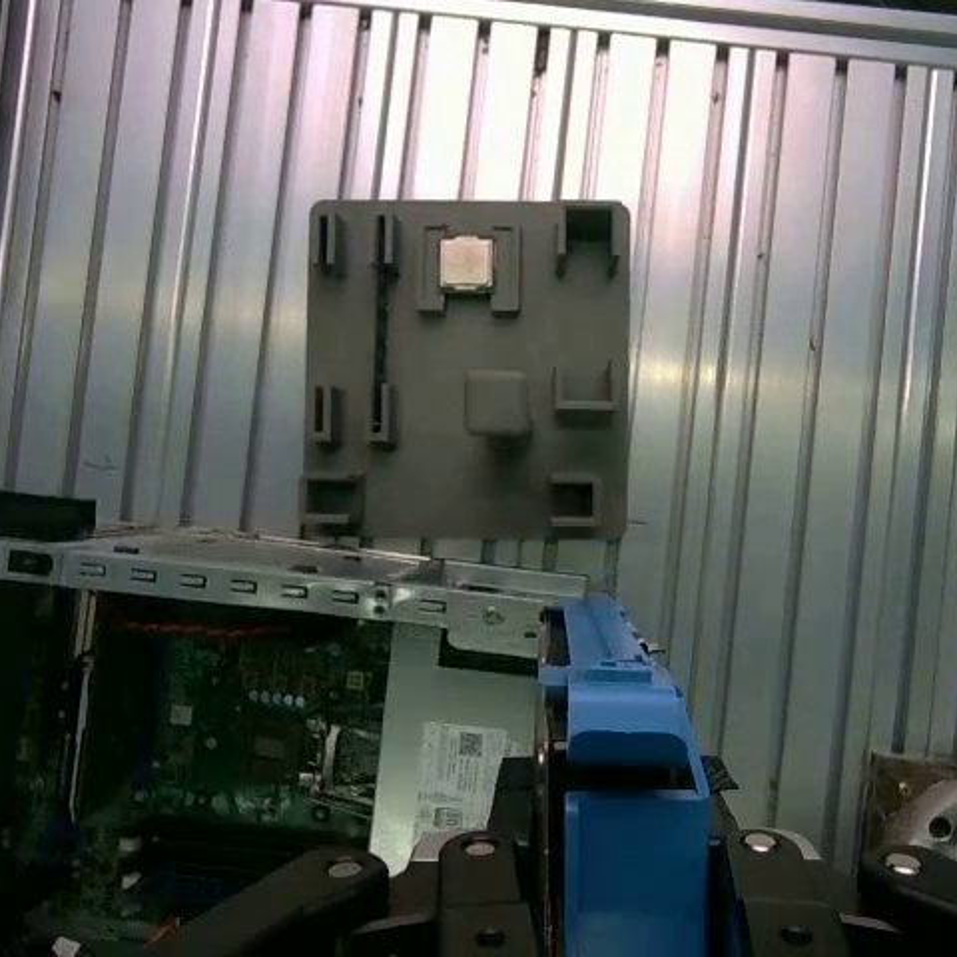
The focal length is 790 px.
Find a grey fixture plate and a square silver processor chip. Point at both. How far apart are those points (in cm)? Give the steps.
Grey fixture plate: pixel (467, 337), depth ≈ 50.8 cm
Square silver processor chip: pixel (467, 258), depth ≈ 49.8 cm
Offset in the image plane ≈ 4.9 cm
Depth offset = 50.8 - 49.8 = 1.0 cm
Straight-line distance = √(offset in the image plane² + depth offset²) = √(4.9² + 1.0²) = 5.0 cm
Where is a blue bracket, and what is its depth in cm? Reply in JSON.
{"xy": [635, 856], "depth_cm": 11.7}
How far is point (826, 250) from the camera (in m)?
0.521
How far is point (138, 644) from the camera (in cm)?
46.9
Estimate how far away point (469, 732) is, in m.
0.353
